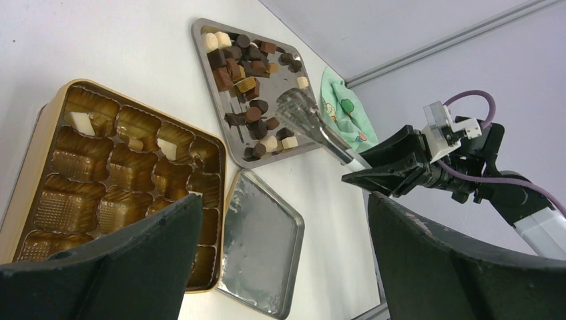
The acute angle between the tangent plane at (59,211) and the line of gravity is 81 degrees.
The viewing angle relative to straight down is 56 degrees.
